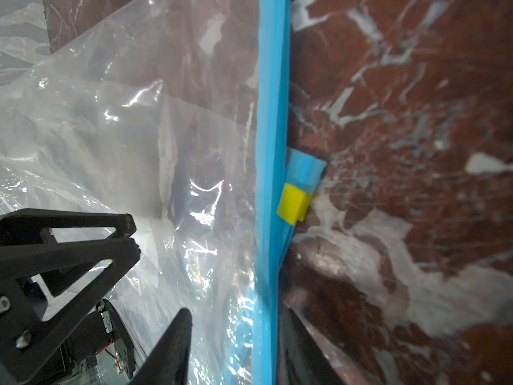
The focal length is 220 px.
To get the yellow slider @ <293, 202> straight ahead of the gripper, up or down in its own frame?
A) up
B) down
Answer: A
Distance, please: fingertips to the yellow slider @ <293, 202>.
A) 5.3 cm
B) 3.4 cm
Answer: A
